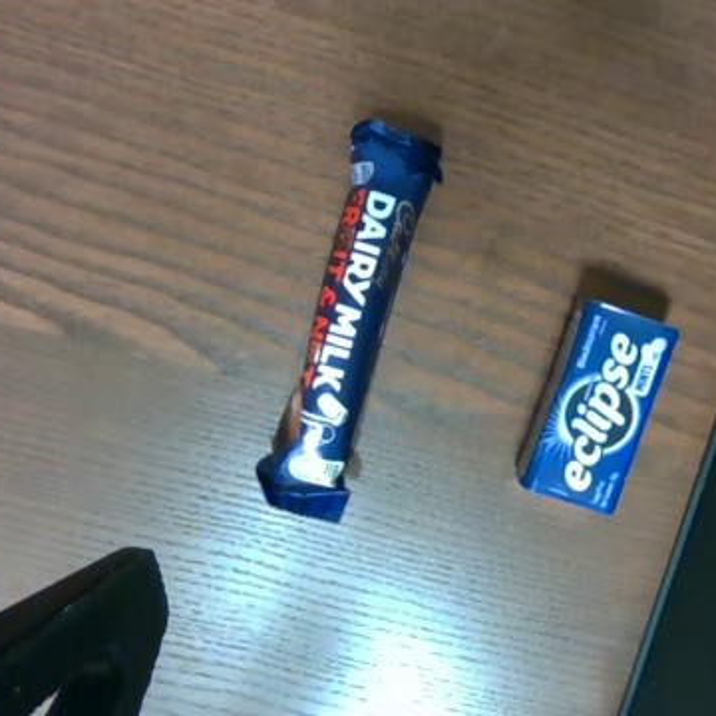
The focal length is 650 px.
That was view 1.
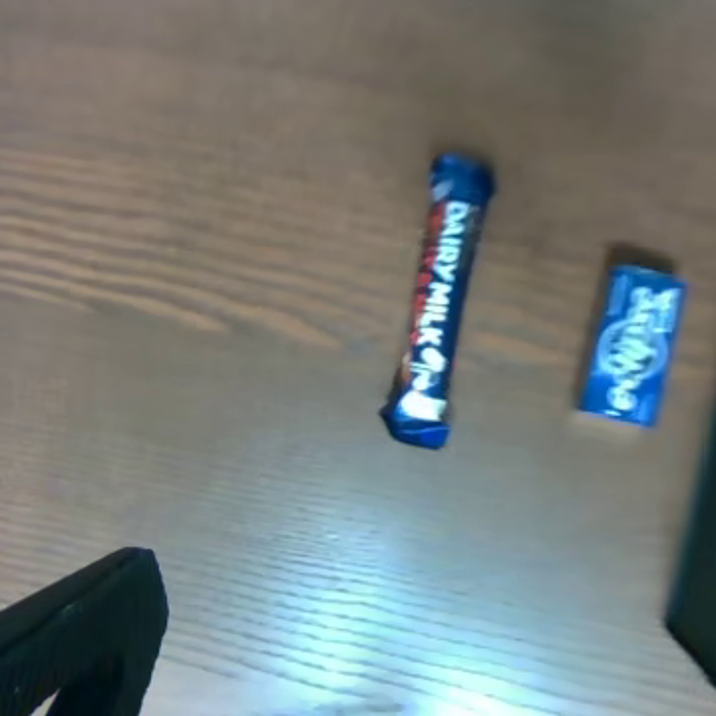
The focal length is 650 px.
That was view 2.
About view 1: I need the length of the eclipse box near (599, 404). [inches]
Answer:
around 3.0 inches
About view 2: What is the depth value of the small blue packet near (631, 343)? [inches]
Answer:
around 12.8 inches
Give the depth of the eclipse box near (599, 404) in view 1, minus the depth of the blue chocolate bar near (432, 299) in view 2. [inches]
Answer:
-3.0 inches
